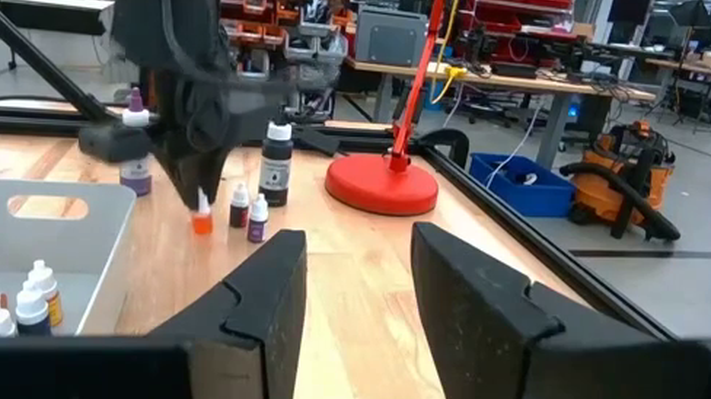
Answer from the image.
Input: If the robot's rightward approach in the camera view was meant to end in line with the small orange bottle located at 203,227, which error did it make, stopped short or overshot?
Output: overshot
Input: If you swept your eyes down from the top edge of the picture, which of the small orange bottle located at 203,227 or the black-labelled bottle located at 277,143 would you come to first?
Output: the black-labelled bottle
